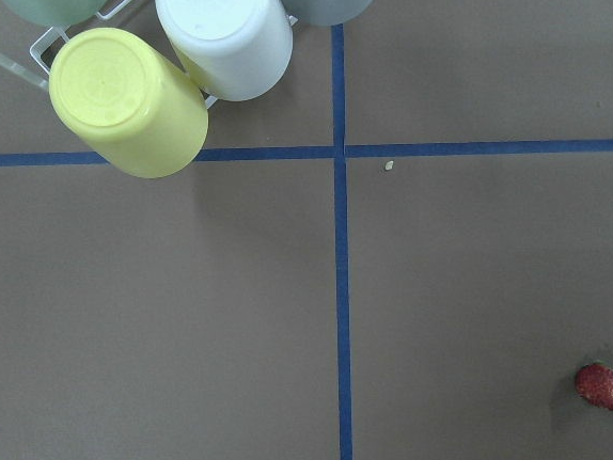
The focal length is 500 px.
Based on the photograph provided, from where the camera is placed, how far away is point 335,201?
39.6 centimetres

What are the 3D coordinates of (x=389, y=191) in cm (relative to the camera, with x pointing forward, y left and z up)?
(39.6, -6.5, 3.0)

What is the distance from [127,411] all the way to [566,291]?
0.360m

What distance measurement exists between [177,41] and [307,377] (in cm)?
26.4

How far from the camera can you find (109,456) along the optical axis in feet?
1.280

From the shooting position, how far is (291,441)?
39.1cm

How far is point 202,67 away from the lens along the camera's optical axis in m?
0.267

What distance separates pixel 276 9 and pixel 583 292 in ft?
1.036

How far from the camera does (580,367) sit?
39.3 centimetres

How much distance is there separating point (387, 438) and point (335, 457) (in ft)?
0.142

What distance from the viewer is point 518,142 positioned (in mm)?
397

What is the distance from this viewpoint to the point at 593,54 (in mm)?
399

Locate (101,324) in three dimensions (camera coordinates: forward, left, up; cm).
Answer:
(39.3, 16.4, -7.6)

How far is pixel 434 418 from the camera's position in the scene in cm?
39.2

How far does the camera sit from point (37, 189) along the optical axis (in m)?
0.396

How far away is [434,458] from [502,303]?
5.26 inches

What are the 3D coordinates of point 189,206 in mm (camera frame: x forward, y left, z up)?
(395, 94, 19)

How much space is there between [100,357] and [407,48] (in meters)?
0.347
